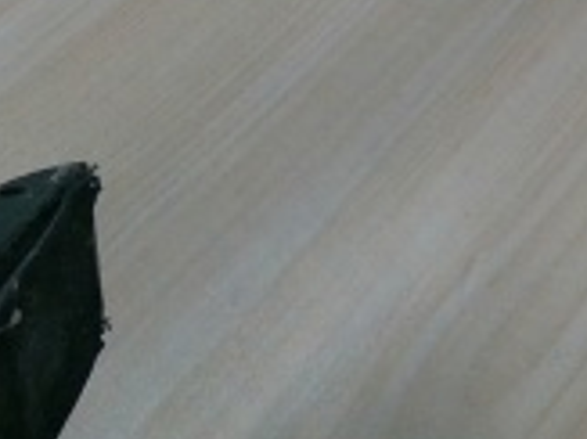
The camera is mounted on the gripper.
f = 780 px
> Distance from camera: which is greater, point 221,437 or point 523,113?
Farther: point 523,113
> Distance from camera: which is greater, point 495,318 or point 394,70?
Farther: point 394,70
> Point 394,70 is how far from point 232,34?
41 millimeters or so.
